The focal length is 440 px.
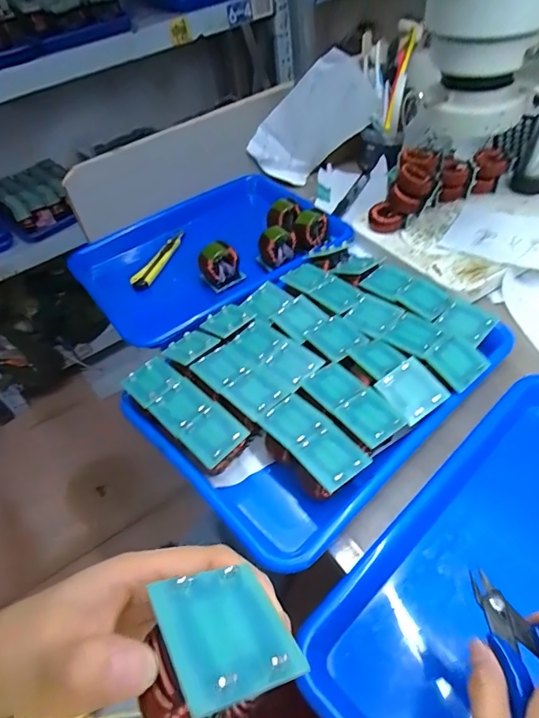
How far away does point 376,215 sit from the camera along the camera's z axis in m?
0.58

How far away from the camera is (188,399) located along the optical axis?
39.9 centimetres

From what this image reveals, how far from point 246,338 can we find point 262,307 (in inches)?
2.00

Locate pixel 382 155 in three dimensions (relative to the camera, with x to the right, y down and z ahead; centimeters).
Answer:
(18.0, -32.4, 72.3)

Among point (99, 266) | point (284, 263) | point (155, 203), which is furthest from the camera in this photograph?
point (155, 203)

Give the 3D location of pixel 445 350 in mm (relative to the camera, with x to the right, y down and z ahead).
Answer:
(159, -7, 399)

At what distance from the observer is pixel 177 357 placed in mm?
439

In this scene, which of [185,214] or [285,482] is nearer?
[285,482]

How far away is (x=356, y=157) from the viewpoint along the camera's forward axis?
0.79 metres

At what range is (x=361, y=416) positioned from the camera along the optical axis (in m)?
0.37

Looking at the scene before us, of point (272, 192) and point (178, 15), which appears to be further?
point (178, 15)

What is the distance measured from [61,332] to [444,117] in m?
1.35

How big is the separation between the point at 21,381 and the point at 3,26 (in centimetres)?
94.4

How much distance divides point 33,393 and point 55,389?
70 millimetres

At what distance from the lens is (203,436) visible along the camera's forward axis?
1.219ft

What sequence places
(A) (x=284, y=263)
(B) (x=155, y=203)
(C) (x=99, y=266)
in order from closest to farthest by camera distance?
(A) (x=284, y=263), (C) (x=99, y=266), (B) (x=155, y=203)

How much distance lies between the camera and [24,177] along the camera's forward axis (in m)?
1.47

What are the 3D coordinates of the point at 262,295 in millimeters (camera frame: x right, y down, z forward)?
(-8, -70, 496)

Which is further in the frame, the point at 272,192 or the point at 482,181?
the point at 272,192

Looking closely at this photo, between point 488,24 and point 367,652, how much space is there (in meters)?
0.51

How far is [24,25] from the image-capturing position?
104.7 cm

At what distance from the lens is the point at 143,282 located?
1.965ft

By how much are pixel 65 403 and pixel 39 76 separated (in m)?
0.94
